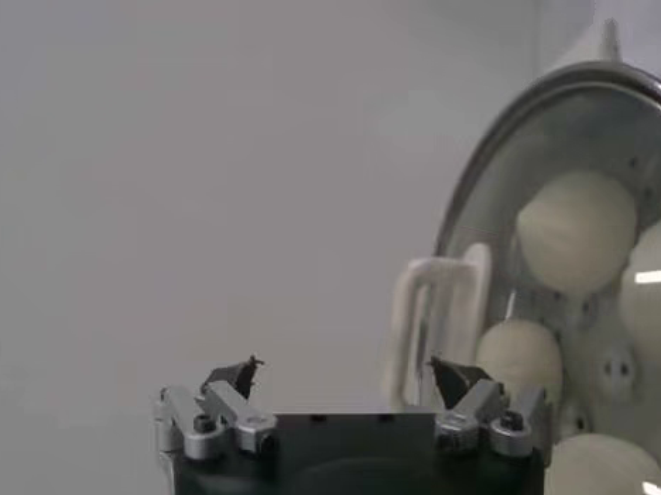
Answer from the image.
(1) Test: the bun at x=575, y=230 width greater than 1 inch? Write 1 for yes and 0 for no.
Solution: 1
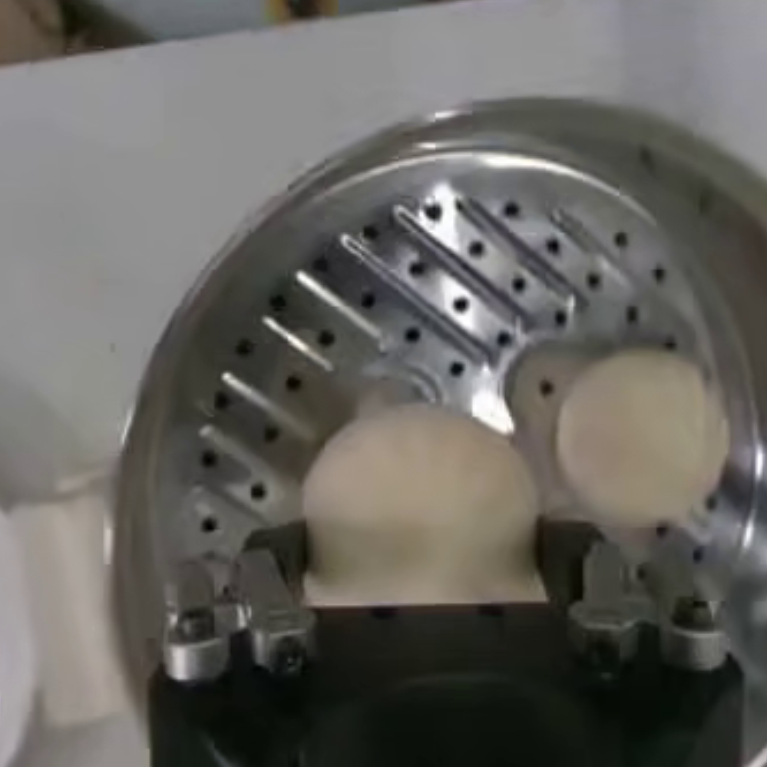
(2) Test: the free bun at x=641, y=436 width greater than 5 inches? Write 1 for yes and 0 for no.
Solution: 0
